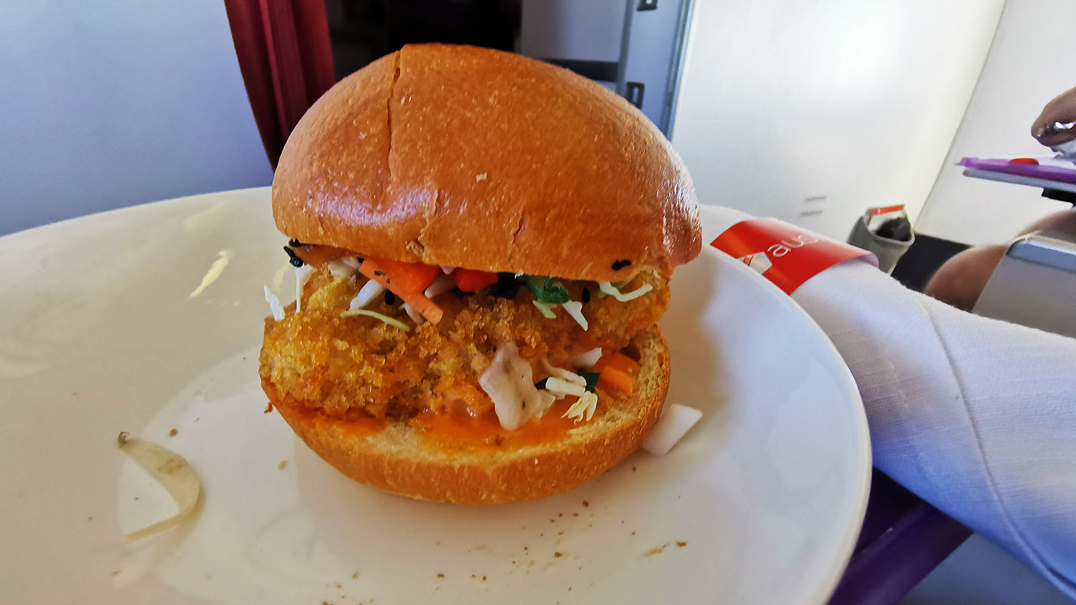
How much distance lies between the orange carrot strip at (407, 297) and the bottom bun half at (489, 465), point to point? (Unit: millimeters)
40 mm

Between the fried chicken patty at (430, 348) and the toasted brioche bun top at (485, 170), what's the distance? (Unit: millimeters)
41 mm

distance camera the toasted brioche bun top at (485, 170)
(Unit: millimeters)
113 mm

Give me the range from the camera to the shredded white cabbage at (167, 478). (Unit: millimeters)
139 mm

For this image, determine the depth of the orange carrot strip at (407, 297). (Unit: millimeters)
133 mm

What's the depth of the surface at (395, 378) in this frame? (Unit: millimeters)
130 mm

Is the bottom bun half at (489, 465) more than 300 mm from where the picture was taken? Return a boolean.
False

